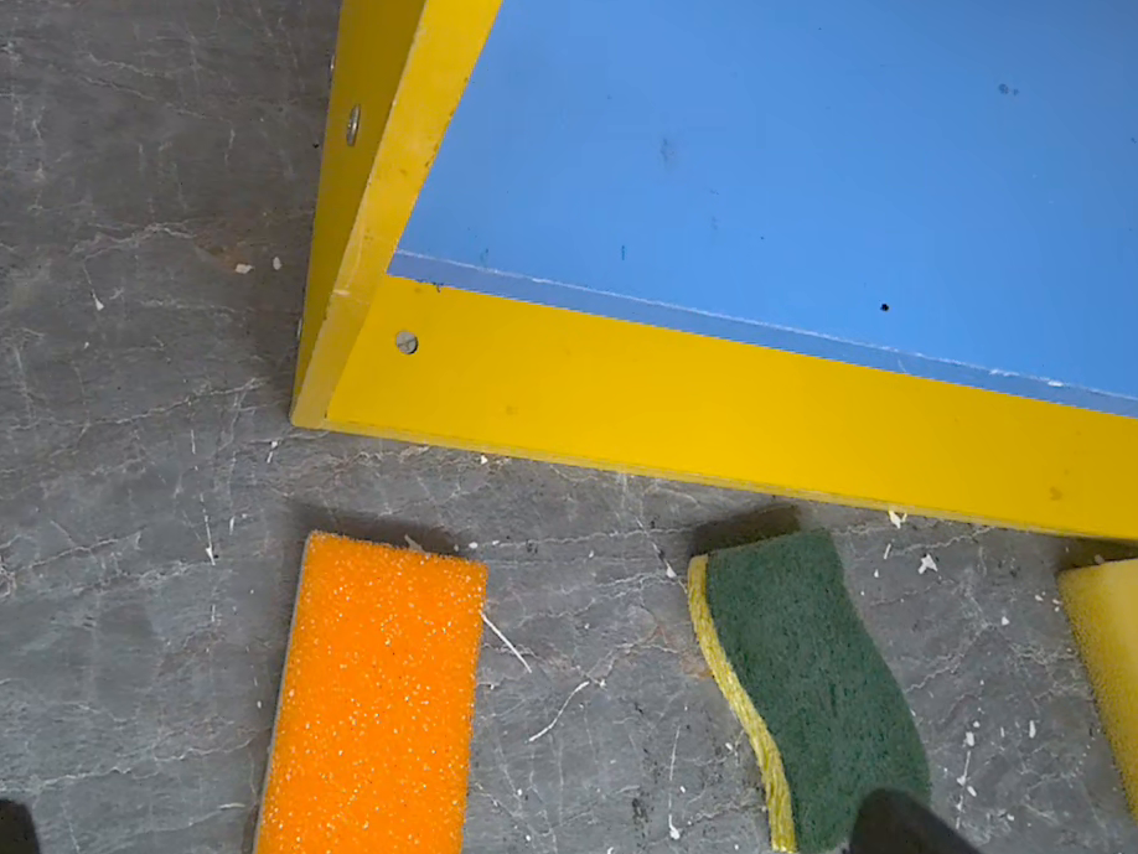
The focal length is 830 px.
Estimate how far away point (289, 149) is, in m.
0.38
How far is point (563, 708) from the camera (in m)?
0.33
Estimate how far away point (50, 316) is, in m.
0.33
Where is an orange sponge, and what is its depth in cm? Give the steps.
Pixel: (362, 816)
Edges: (276, 720), (469, 747)
Size in the image = √((469 - 276)² + (747 - 720)²) = 195 px
True size ≈ 6.8 cm
Distance = focal length × true size / size in the image = 830 × 6.8 / 195 = 28.9 cm
